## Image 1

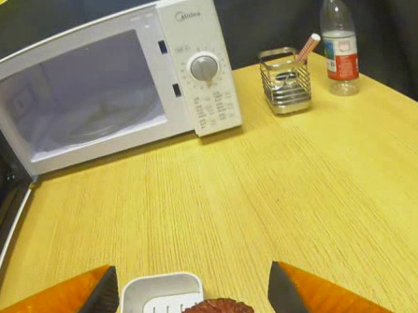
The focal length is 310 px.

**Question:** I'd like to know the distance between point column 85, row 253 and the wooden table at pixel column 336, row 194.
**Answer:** 0.295 m

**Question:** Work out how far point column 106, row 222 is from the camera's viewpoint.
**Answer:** 0.363 m

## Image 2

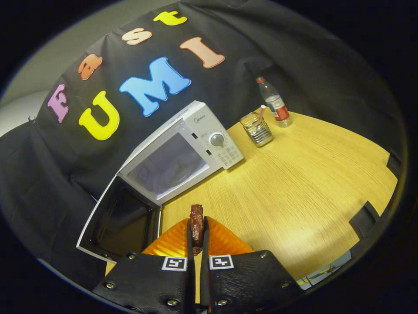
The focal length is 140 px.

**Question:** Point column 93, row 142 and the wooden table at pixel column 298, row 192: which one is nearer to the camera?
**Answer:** the wooden table at pixel column 298, row 192

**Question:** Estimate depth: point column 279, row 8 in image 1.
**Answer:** 0.748 m

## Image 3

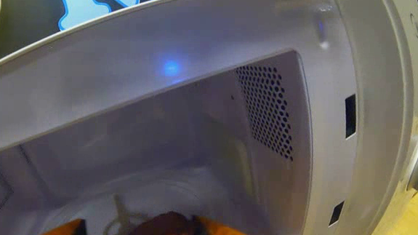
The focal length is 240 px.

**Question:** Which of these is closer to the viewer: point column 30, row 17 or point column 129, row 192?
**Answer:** point column 129, row 192

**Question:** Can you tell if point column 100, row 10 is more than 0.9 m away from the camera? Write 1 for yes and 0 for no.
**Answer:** 0

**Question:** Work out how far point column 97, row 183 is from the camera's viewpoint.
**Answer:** 0.281 m

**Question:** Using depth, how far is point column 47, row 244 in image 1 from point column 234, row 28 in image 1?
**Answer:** 0.751 m

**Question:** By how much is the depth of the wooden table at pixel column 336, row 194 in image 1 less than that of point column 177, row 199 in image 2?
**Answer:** 0.205 m

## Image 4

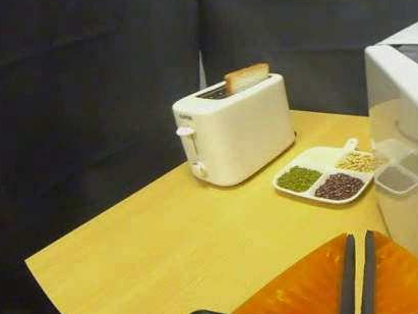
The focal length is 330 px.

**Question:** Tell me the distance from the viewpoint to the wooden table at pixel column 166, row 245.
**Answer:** 0.476 m

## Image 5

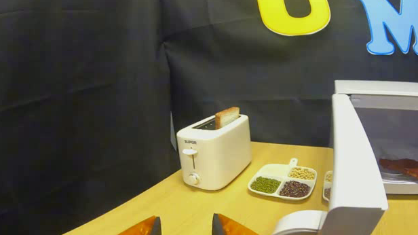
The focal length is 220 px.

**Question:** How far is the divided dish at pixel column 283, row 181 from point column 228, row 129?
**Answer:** 0.202 m

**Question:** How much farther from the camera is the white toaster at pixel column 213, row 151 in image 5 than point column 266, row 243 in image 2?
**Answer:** 0.270 m

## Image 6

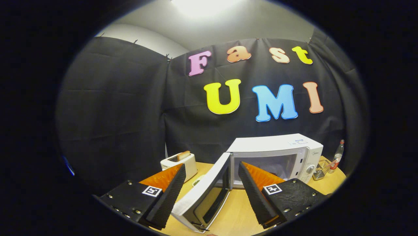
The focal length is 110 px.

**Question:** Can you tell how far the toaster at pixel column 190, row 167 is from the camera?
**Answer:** 0.558 m

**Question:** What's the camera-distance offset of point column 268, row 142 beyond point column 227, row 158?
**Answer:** 0.084 m

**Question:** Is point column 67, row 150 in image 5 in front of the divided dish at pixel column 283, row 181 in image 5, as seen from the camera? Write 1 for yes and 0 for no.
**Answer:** 0

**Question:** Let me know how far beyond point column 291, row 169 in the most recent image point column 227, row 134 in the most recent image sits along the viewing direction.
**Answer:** 0.498 m

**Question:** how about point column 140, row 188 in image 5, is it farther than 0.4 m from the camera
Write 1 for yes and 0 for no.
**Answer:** 1

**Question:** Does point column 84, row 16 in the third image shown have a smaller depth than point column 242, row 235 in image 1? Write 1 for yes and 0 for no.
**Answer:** 0

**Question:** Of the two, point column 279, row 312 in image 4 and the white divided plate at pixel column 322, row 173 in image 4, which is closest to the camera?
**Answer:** point column 279, row 312 in image 4

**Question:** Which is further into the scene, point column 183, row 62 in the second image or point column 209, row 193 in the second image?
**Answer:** point column 183, row 62 in the second image

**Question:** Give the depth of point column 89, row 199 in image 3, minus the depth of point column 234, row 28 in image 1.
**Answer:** -0.526 m

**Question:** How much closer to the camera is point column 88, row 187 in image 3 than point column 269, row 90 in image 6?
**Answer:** 0.422 m

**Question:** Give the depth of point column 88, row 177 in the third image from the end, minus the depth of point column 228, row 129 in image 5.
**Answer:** 0.377 m

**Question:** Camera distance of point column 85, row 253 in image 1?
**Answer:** 0.321 m

